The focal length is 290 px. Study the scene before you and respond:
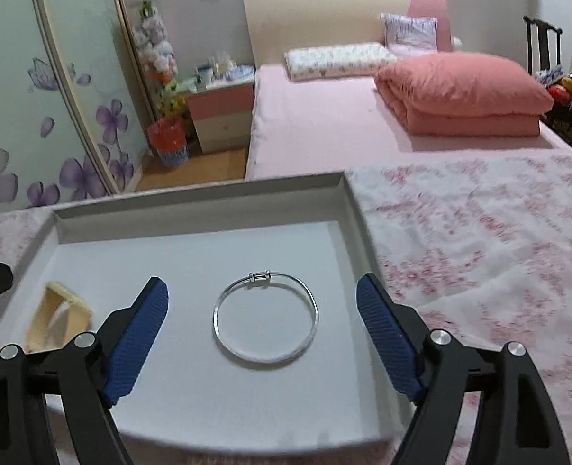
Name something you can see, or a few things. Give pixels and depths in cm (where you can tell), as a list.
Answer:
- thin silver bangle [265, 318]
- floral cloth [500, 236]: 21.1 cm
- cream-yellow bangle [57, 316]
- shallow white tray [198, 203]: 26.2 cm

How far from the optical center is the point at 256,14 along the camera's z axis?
59.57 inches

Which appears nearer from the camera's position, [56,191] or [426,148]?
[426,148]

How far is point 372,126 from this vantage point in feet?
3.341

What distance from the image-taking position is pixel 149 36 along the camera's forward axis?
143.5 cm

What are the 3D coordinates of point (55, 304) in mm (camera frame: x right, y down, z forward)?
(-188, 66, 182)

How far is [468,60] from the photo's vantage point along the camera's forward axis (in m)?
0.837

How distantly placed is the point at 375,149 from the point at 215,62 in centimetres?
148.8

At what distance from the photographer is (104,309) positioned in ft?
0.671

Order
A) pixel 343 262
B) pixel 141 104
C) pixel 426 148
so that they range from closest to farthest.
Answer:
pixel 343 262 < pixel 426 148 < pixel 141 104

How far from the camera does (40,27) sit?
751 millimetres

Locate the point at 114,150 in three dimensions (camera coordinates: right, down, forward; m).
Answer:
(-1.045, -0.486, 1.513)

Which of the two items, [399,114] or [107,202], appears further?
[399,114]

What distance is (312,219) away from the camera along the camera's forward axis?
25.5 centimetres

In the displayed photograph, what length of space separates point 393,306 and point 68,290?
8.63 inches

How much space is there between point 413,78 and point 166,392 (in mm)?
1061

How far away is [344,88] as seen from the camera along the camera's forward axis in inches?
52.23

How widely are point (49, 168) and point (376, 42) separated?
2104mm
